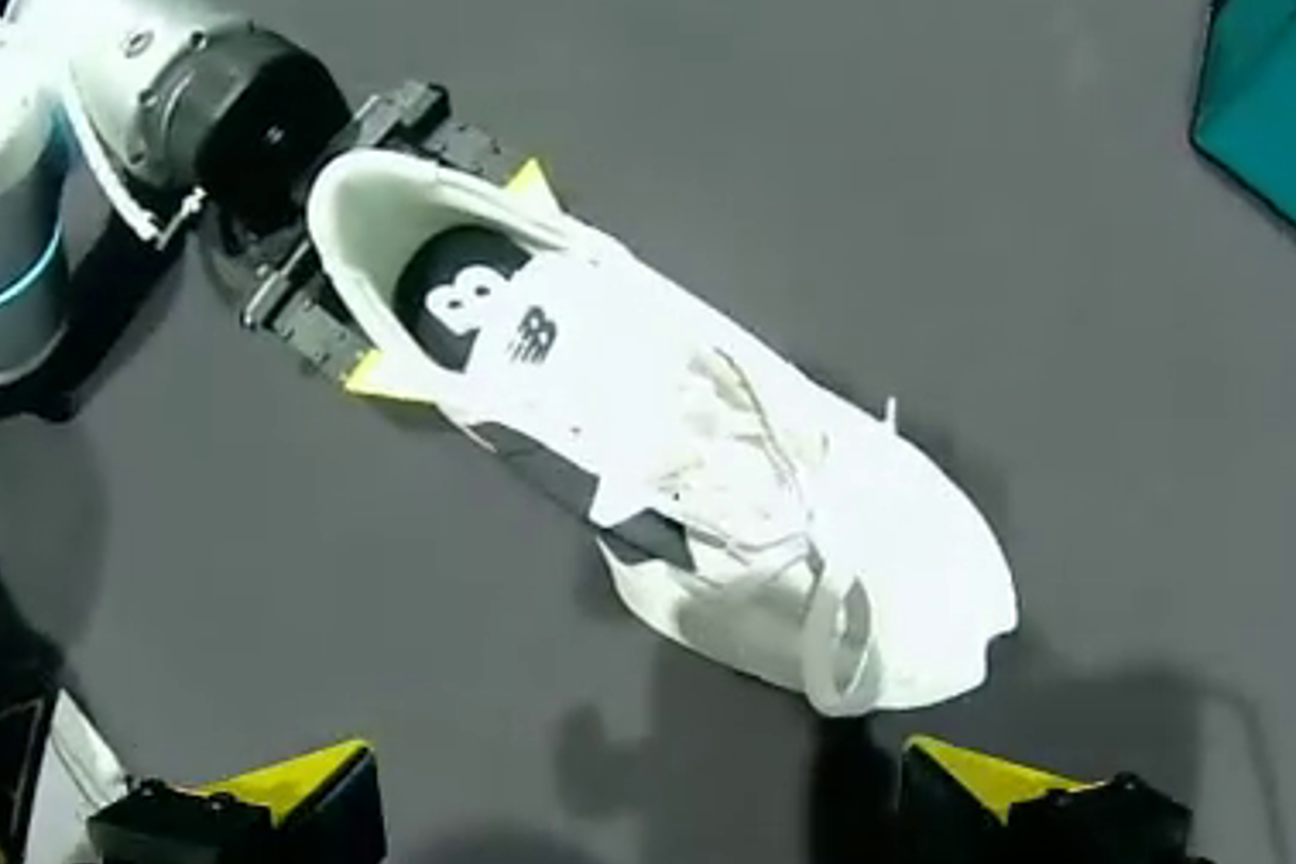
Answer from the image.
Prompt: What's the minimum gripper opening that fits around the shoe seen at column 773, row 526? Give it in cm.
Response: about 7.7cm

